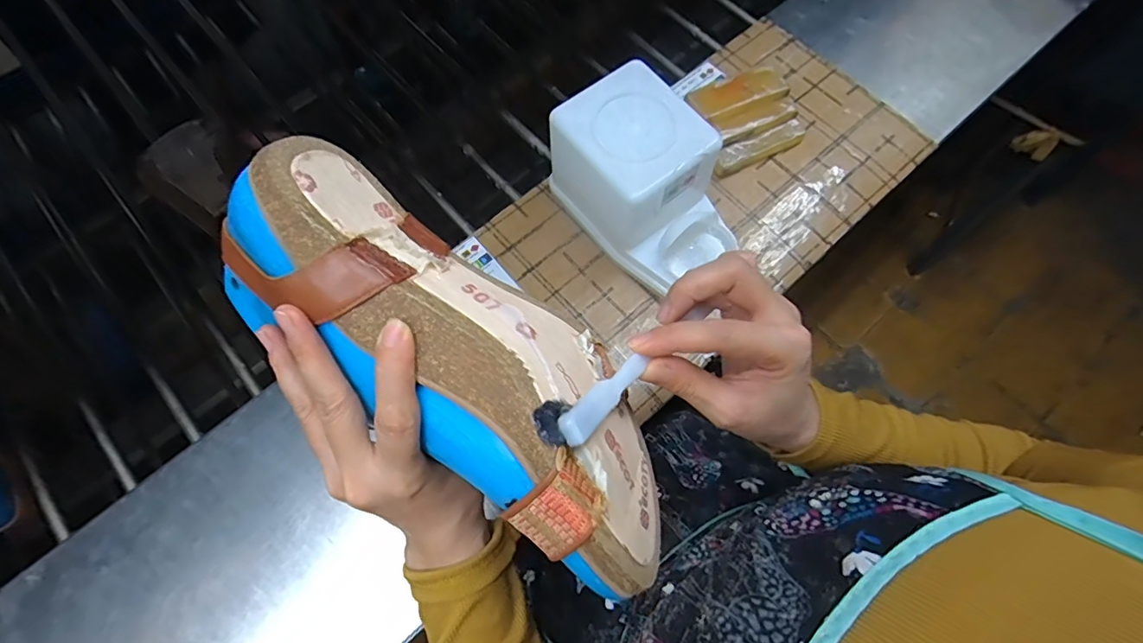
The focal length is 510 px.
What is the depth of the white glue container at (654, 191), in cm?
43.2
